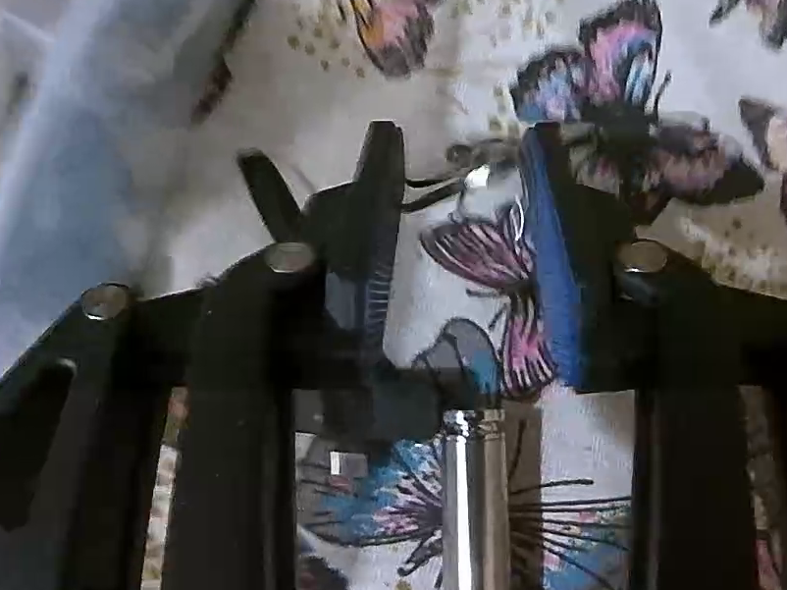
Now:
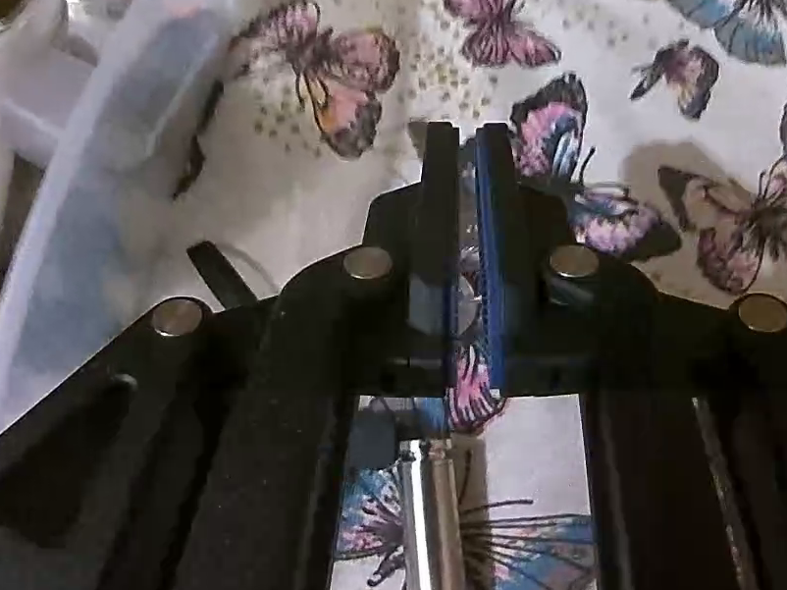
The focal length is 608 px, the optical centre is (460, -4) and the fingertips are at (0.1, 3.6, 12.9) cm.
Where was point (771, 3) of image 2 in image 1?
out of view
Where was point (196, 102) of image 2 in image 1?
[224, 15]
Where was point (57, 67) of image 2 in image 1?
out of view
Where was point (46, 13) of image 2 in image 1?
out of view
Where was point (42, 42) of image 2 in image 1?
out of view
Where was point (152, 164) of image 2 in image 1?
[170, 84]
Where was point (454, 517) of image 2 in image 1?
[503, 498]
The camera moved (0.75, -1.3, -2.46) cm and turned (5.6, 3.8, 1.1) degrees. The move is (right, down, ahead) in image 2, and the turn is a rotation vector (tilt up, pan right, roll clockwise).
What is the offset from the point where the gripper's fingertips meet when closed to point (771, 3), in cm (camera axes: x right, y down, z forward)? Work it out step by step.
Match in image 1: out of view, so can't triangulate
Estimated depth ≈ 25.9 cm
Right of the camera ≈ 14.6 cm
Down from the camera ≈ 0.3 cm
Offset = (right, down, depth) - fingertips = (14.6, 0.3, 25.9) - (0.1, 3.6, 12.9) = (14.5, -3.3, 13.0) cm
Would the fingertips close on that exact spot? no
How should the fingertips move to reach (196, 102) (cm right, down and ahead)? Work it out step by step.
Match in image 1: (224, 15)
Lens distortion: too large to triangulate
Estimated depth ≈ 20.6 cm
Right of the camera ≈ -9.7 cm
Down from the camera ≈ 3.9 cm
Offset = (right, down, depth) - fingertips = (-9.7, 3.9, 20.6) - (0.1, 3.6, 12.9) = (-9.8, 0.3, 7.7) cm
Would the fingertips close on that exact spot? no
